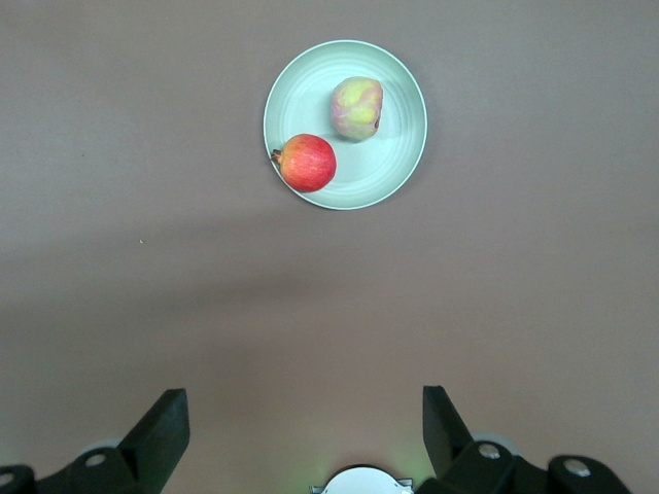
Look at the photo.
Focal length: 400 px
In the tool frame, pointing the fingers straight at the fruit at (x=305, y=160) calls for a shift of 0.8 inches left and 5.2 inches up.
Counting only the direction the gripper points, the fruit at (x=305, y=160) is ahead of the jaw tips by 14.3 inches.
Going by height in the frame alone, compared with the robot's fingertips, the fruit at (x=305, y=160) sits higher.
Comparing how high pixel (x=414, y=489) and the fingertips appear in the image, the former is lower.
